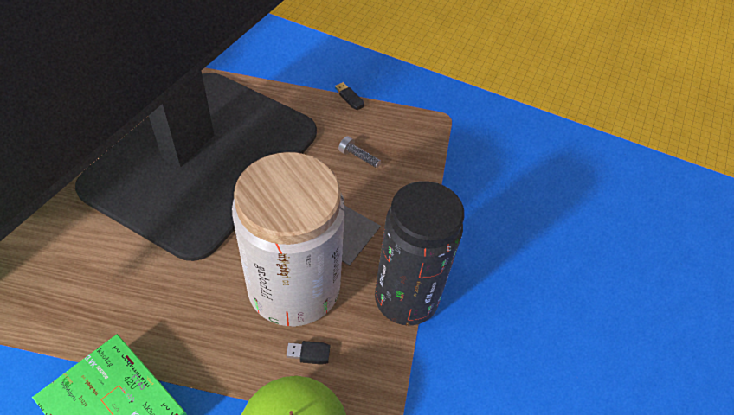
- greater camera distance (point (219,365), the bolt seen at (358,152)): bolt seen at (358,152)
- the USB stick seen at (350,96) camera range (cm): 71.3
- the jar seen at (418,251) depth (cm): 45.1
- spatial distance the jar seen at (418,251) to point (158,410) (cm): 23.3
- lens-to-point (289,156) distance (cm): 46.9
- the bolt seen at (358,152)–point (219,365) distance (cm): 26.4
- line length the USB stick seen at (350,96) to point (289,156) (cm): 26.3
